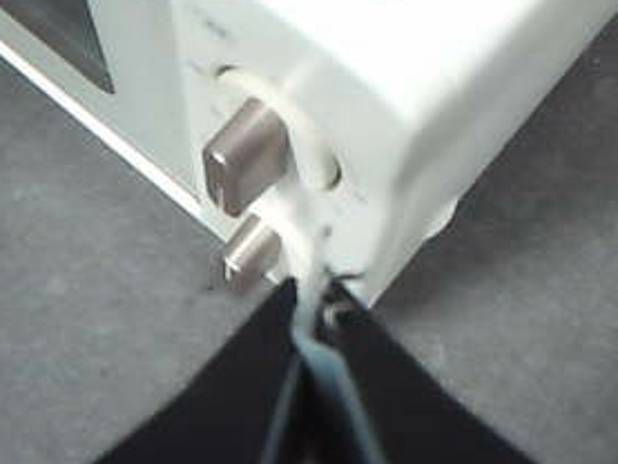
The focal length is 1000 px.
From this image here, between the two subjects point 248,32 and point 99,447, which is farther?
point 99,447

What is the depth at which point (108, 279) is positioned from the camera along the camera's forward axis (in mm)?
368

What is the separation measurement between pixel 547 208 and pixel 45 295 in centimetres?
18.9

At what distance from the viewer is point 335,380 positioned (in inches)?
4.09

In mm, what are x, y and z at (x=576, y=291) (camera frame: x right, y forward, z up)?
(99, 376, -21)

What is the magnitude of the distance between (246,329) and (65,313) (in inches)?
10.42

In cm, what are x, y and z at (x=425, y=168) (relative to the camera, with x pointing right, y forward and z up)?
(2.4, 21.2, 1.3)

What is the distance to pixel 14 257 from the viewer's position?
1.207ft

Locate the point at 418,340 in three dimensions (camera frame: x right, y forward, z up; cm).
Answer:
(3.9, 36.8, -3.8)

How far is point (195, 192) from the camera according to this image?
332 millimetres

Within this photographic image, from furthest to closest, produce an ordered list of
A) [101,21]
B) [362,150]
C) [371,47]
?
[101,21], [362,150], [371,47]

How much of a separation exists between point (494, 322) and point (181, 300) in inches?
4.46

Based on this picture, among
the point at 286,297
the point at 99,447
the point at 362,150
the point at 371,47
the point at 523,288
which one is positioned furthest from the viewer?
the point at 523,288

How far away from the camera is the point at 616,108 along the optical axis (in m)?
0.400

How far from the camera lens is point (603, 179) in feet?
1.282

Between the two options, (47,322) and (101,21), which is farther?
(47,322)

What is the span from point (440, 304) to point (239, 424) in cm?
28.5

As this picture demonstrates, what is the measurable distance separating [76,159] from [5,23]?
68 mm

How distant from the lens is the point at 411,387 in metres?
0.100

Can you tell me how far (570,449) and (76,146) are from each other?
0.687 ft

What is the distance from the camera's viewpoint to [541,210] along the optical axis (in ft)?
1.264

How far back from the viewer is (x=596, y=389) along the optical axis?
0.366 meters
